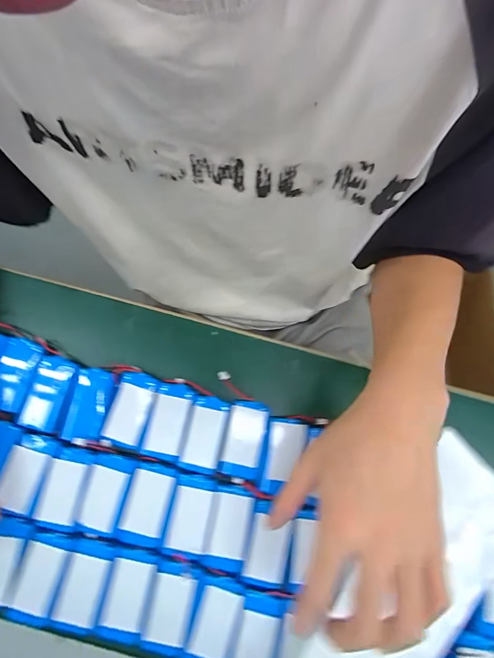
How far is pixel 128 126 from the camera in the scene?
0.22 metres

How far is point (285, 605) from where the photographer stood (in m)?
0.27

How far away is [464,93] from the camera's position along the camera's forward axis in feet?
0.58

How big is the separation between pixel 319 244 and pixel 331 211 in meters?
0.04

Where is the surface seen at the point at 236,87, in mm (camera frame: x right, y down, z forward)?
(-6, -132, 181)

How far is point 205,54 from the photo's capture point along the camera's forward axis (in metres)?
0.17

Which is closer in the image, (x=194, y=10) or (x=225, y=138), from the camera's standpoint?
(x=194, y=10)

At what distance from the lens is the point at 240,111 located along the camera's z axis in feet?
0.64

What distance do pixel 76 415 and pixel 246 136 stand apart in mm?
275

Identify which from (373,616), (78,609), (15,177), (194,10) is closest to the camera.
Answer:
(194,10)

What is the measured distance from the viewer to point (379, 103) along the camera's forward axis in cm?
18.9

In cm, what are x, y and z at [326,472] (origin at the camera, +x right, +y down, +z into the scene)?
(5.5, 9.9, 22.3)

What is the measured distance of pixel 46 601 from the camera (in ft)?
0.86

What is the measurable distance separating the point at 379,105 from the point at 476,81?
4.6 centimetres

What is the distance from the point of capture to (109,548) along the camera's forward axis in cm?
27.3

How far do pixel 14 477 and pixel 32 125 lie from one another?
0.29m

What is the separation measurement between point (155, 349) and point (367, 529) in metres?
0.25

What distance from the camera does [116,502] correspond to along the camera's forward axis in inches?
11.04

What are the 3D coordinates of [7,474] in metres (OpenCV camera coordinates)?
(-0.211, 0.128, 0.279)

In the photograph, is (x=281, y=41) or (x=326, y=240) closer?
(x=281, y=41)

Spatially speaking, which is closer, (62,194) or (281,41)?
(281,41)

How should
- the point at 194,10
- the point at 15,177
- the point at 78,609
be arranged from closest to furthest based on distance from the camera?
the point at 194,10, the point at 78,609, the point at 15,177

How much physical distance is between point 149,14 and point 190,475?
313mm
